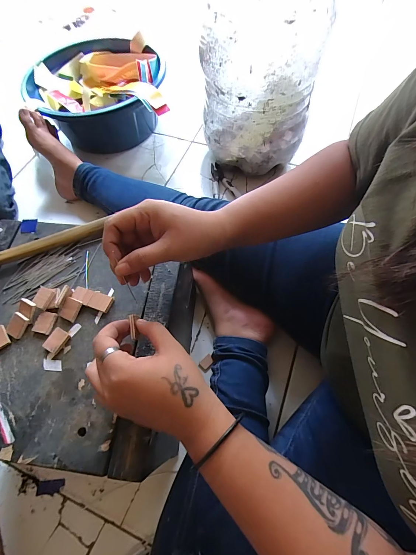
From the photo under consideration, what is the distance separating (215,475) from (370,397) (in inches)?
5.05

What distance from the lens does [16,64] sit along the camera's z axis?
143.1cm

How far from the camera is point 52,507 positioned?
41.0cm

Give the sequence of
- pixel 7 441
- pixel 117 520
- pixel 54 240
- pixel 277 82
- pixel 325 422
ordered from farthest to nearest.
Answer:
1. pixel 277 82
2. pixel 117 520
3. pixel 54 240
4. pixel 325 422
5. pixel 7 441

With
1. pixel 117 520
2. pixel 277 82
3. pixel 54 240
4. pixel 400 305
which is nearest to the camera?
pixel 400 305

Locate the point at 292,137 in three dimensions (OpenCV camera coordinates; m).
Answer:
(0.189, -0.313, 0.609)

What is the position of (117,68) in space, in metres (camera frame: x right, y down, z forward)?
(-0.255, -0.584, 0.763)

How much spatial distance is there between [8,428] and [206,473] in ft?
0.677

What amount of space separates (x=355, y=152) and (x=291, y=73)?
28.9cm

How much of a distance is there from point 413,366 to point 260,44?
51.3 cm

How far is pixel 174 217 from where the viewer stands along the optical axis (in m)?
0.250

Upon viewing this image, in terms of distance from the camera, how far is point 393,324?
0.170m

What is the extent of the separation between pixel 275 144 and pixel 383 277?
535 millimetres

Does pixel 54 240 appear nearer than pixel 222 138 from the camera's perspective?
Yes

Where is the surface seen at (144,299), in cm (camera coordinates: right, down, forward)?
(-7.7, 2.6, 32.8)

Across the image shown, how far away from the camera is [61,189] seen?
661 mm

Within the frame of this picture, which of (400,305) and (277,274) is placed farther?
(277,274)

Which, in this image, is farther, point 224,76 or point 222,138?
point 222,138

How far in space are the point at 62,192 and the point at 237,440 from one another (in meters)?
0.680

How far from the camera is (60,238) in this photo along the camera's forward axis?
35.8cm

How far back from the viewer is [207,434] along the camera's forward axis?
21.4 centimetres

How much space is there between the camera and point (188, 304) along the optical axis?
0.434 metres

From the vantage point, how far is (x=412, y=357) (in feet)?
0.524
